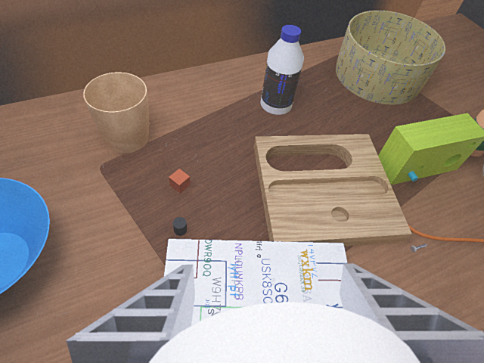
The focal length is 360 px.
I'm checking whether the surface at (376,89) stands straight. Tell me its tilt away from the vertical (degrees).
2

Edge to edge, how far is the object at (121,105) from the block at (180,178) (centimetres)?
8.4

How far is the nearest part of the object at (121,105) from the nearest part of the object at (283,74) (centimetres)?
20.6

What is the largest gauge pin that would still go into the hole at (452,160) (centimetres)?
3.0

